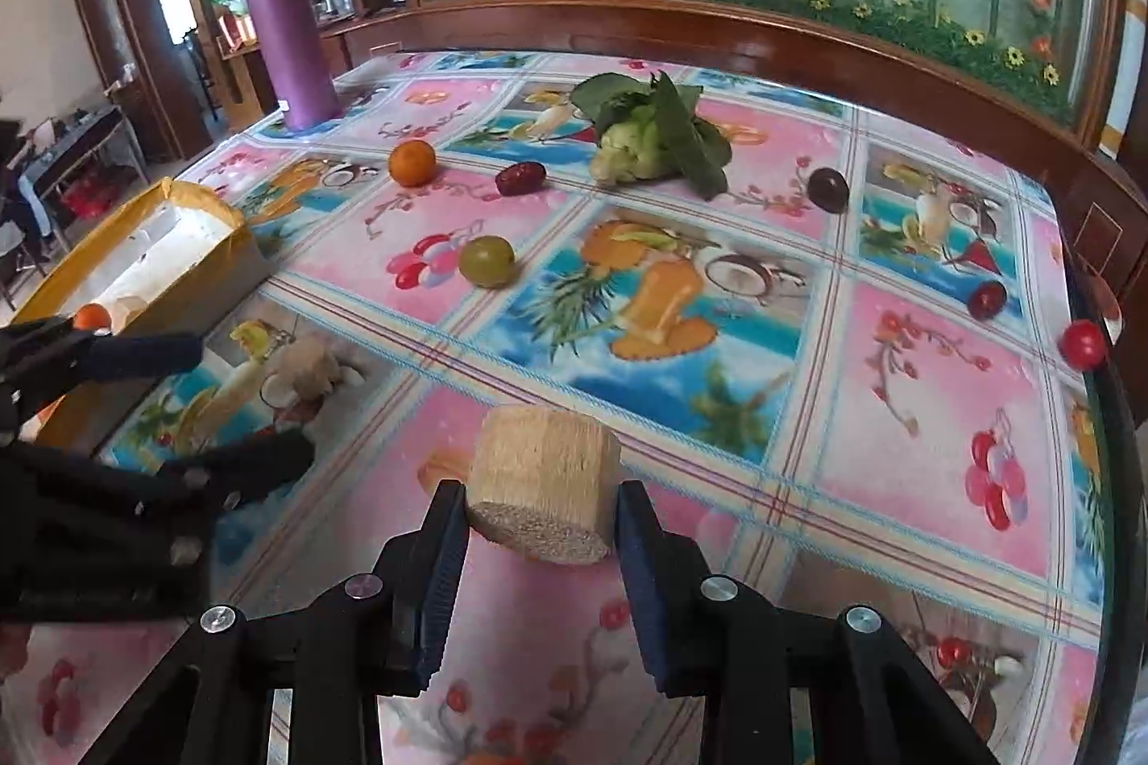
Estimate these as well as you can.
Operator: To pick up the green fruit at (x=487, y=262), how wide is it across?
Robot: 1.0 inches
Operator: Which one is closer up, the green fruit at (x=487, y=262) or the larger pale cylindrical chunk?
Robot: the larger pale cylindrical chunk
Operator: what is distance between the larger pale cylindrical chunk at (x=545, y=469) and the purple bottle at (x=317, y=94)
Robot: 19.3 inches
